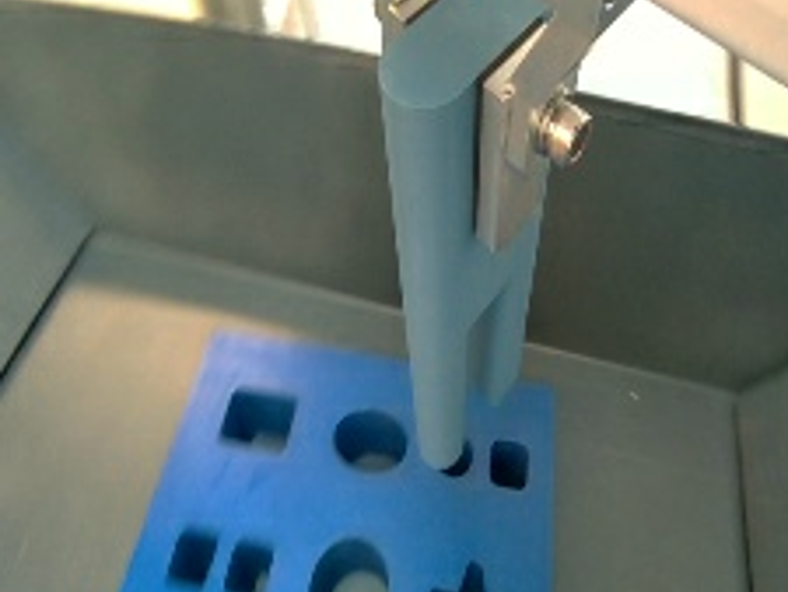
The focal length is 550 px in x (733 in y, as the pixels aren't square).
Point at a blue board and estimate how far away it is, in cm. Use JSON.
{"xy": [295, 478], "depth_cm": 32.1}
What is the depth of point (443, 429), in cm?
20.4
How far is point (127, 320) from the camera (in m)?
0.431
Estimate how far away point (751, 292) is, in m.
0.360
